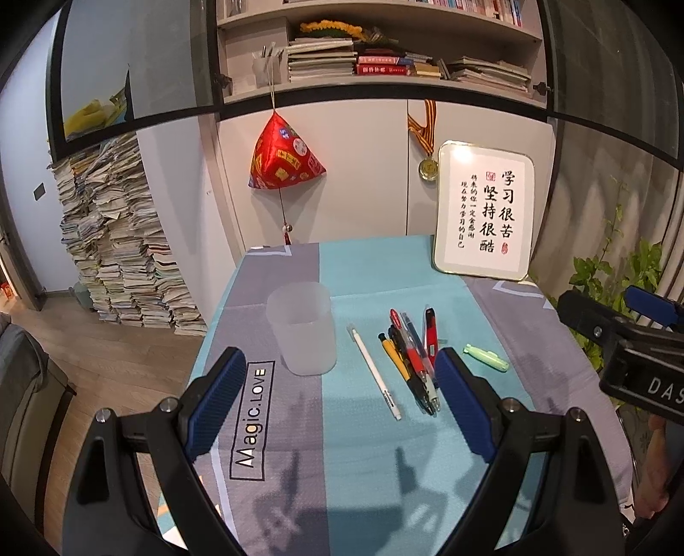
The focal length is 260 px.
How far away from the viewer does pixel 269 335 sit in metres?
0.366

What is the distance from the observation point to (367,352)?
1.081 ft

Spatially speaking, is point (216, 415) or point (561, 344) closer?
point (216, 415)

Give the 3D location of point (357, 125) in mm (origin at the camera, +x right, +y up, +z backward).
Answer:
(36, 402, -602)

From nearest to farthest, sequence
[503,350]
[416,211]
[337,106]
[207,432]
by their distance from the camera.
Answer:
1. [207,432]
2. [503,350]
3. [337,106]
4. [416,211]

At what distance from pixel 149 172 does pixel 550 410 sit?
103.1 centimetres

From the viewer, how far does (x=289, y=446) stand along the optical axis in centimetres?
23.3

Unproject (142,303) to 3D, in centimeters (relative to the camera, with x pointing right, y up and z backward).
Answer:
(-99.3, -11.9, -101.5)

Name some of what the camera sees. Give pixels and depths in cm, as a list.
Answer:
- red hanging ornament (282, 155): 52.7 cm
- white pen (375, 372): 30.4 cm
- framed calligraphy board (485, 216): 41.4 cm
- frosted plastic cup (302, 327): 25.2 cm

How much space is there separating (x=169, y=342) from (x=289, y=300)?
3.553ft

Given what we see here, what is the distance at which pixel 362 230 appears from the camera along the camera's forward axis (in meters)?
0.791

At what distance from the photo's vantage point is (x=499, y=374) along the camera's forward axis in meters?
0.279

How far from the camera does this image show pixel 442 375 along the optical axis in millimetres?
102

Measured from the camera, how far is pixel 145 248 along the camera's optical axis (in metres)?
0.852

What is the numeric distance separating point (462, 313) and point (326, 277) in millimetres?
242

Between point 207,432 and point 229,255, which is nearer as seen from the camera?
point 207,432

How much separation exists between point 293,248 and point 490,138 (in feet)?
2.117

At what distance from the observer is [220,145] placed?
24.17 inches
